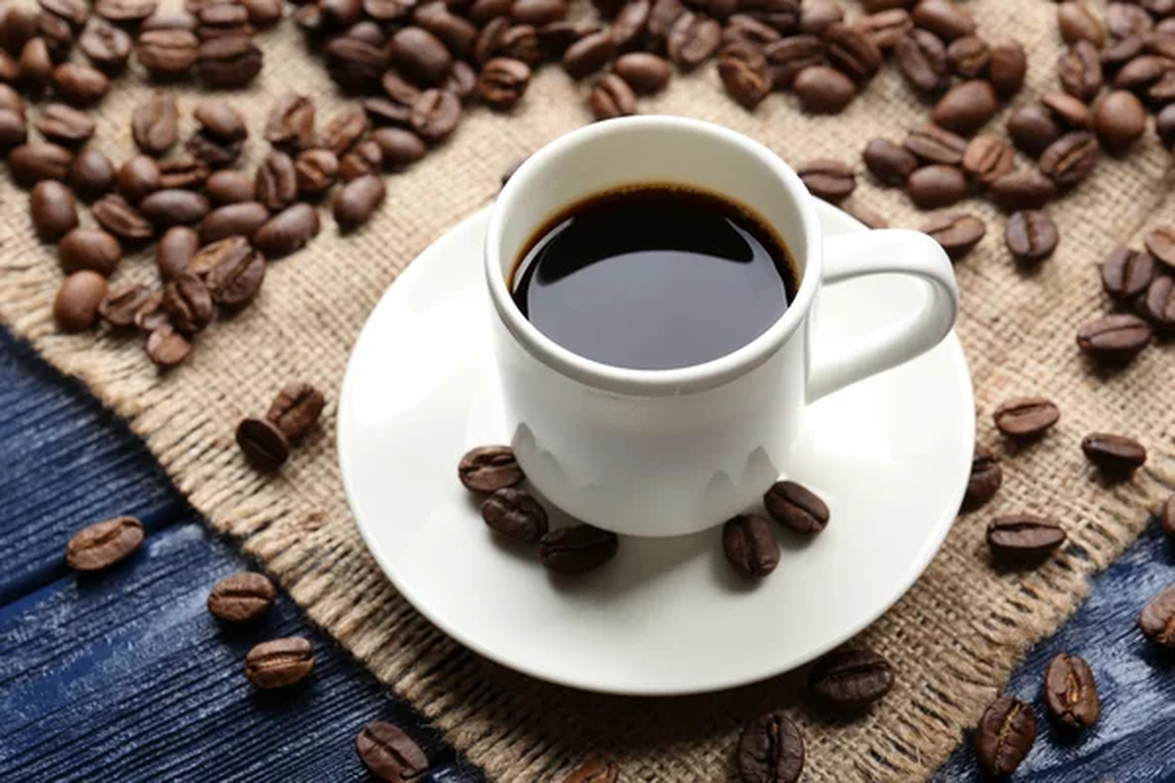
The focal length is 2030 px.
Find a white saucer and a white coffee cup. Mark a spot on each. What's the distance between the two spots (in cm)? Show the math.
White saucer: pixel (651, 580), depth ≈ 38.9 cm
White coffee cup: pixel (709, 404), depth ≈ 35.4 cm
Gap across the image ≈ 3.5 cm
Depth gap = 38.9 − 35.4 = 3.5 cm
Straight-line distance = √(gap across the image² + depth gap²) = √(3.5² + 3.5²) = 4.9 cm
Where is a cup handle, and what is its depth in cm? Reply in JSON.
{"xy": [895, 333], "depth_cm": 37.8}
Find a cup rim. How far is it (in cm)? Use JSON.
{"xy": [676, 374], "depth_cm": 34.4}
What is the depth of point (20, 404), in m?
0.448
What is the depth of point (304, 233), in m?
0.463
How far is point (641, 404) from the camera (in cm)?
35.1
